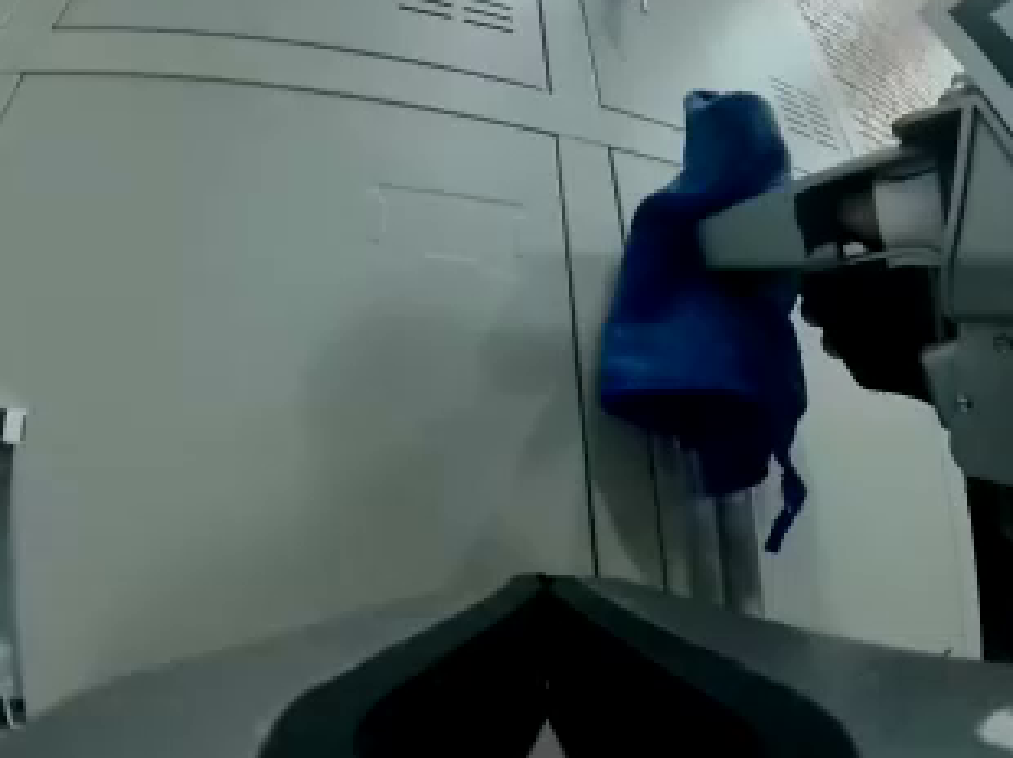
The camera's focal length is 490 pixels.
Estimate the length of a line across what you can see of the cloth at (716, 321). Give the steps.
Physical size ≈ 7.9 cm
Edge pixels: (606, 321), (792, 321)
Size in the image = 792 - 606 = 186 px
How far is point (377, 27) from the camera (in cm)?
22.1
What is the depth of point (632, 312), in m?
0.20
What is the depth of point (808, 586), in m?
0.22
